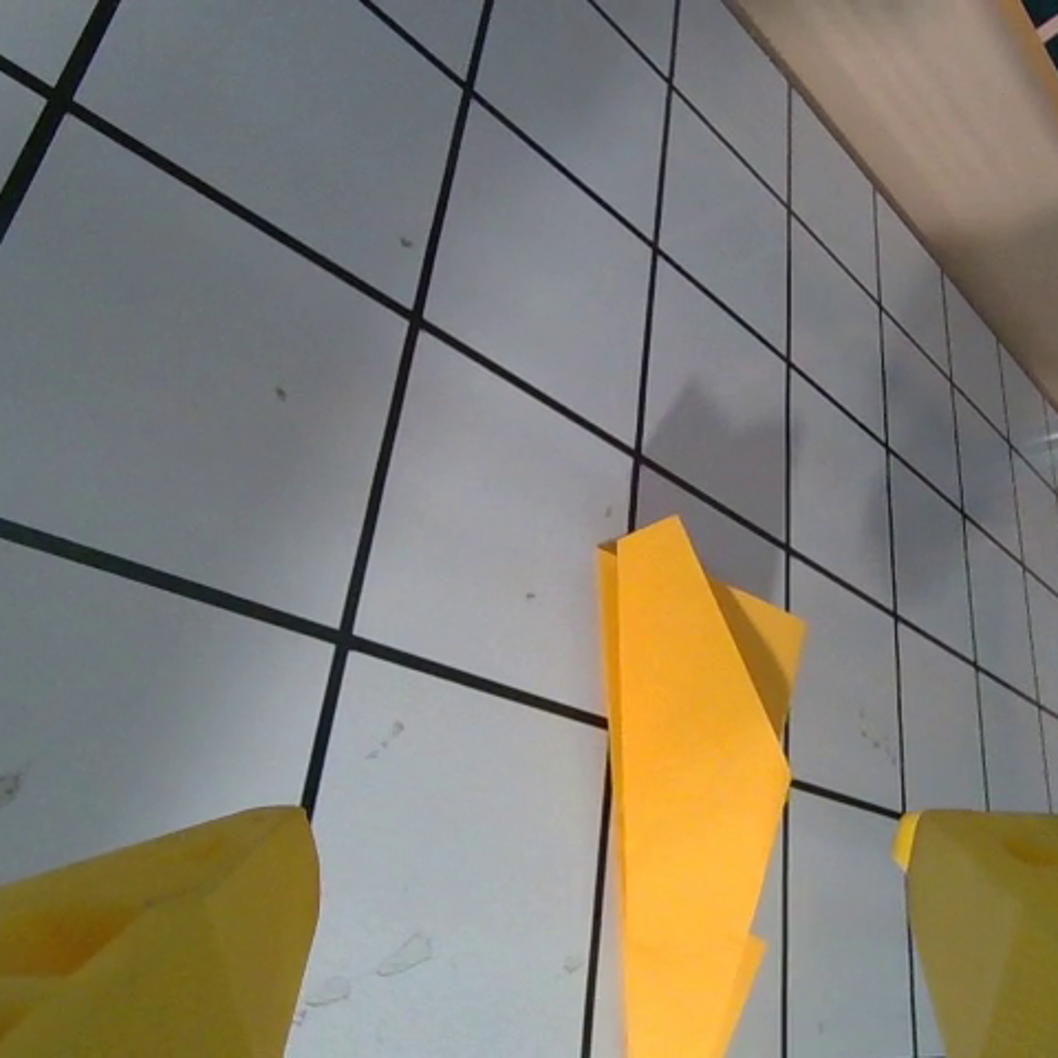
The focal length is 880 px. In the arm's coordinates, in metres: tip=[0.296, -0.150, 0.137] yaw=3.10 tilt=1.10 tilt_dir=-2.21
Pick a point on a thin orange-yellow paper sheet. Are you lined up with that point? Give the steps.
Thin orange-yellow paper sheet: at (702, 655)
Where the gripper would land if it went straight down: (141, 857)
Offset right in the image ≈ 0.148 m
Offset up in the image ≈ 0.062 m
Image right, in the arm's axes = (cos(yaw), sin(yaw)) = (cos(3.10), sin(3.10)) = (-0.999, 0.042)
Image up, in the arm's axes = (-sin(yaw), cos(yaw)) = (-0.042, -0.999)
Move = offset right · image right + offset up · image up = 0.148 · (-0.999, 0.042) + 0.062 · (-0.042, -0.999) = (-0.150, -0.056) m
Goal = tip + move = (0.296, -0.150) + (-0.150, -0.056) = (0.146, -0.206) m
Distance to move = √((-0.150)² + (-0.056)²) = 0.160 m
Lined up (within 0.02 m)? 0.160 ≥ 0.02, so no
